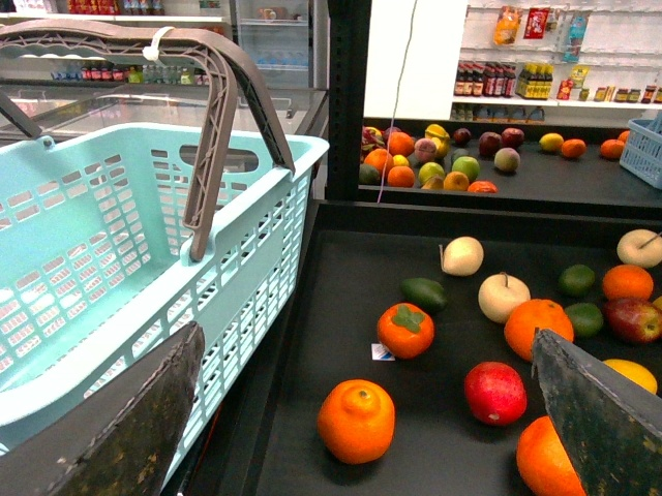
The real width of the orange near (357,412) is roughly 3.5in.
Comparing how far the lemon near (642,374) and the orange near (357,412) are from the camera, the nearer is the orange.
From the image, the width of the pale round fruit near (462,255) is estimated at 3.2in.
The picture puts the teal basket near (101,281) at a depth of 19.2in.
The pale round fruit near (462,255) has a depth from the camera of 31.8in.
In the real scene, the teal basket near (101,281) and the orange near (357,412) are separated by 13.2in, point to point.
